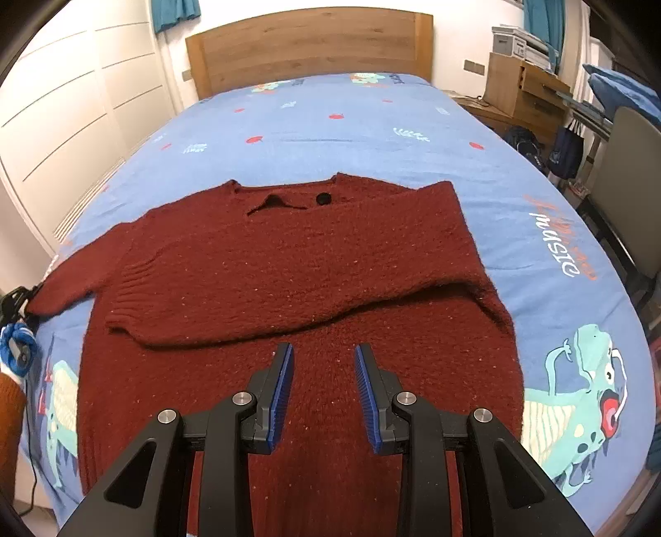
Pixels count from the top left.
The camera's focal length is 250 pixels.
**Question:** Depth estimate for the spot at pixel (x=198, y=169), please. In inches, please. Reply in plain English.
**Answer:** Seen from the camera, the spot at pixel (x=198, y=169) lies at a depth of 18.3 in.

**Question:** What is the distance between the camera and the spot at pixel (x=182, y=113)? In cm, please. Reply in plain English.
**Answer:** The distance from the camera to the spot at pixel (x=182, y=113) is 97.4 cm.

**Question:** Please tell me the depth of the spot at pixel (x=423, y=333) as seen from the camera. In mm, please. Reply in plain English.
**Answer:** The distance between the lens and the spot at pixel (x=423, y=333) is 212 mm.

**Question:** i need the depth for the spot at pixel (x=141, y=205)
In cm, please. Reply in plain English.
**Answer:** The spot at pixel (x=141, y=205) has a depth from the camera of 41.3 cm.

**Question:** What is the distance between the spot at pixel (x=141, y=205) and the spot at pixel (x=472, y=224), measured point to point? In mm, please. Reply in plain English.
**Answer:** Going straight from the spot at pixel (x=141, y=205) to the spot at pixel (x=472, y=224) covers 606 mm.

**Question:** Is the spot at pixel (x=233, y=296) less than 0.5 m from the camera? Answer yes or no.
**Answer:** Yes.

